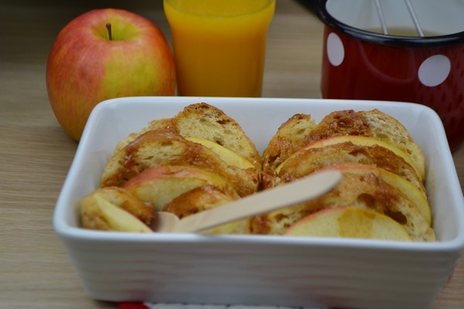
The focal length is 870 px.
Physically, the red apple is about 7.8 centimeters in length.
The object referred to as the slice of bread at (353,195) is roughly 7.7 centimeters long.
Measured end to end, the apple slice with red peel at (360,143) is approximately 6.6 centimeters.
